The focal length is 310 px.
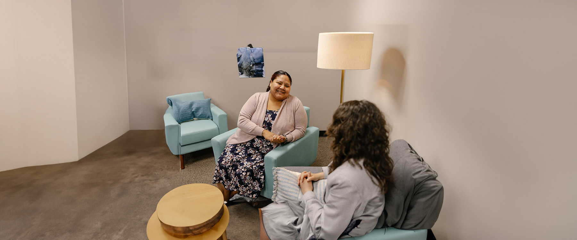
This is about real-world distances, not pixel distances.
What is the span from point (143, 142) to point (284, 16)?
2865mm

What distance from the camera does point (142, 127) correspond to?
528 cm

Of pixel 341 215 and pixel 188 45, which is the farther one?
pixel 188 45

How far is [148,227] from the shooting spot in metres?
2.01

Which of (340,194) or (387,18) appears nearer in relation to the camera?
(340,194)

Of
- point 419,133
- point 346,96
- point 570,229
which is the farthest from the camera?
point 346,96

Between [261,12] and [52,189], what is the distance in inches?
136

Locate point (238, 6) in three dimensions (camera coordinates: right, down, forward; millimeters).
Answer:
(-758, -1729, 4770)

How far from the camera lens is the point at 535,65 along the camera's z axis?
132 cm

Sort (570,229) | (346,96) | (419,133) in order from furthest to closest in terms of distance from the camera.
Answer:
(346,96) → (419,133) → (570,229)

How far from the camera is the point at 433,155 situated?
6.98 ft

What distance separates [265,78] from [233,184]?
8.47 feet

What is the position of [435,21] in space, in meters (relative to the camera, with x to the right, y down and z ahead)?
(0.98, -0.65, 2.09)

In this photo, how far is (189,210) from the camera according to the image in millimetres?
2037

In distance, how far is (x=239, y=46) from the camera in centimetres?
491

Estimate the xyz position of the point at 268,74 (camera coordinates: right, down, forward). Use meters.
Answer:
(-0.32, -0.73, 5.01)

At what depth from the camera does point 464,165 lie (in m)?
1.78

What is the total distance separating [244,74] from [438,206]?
391 centimetres

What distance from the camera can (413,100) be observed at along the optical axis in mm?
2396

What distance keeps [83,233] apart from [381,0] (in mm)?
3346

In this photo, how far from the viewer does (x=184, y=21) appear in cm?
486

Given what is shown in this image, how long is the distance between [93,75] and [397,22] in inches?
152

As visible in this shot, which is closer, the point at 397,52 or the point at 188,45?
the point at 397,52
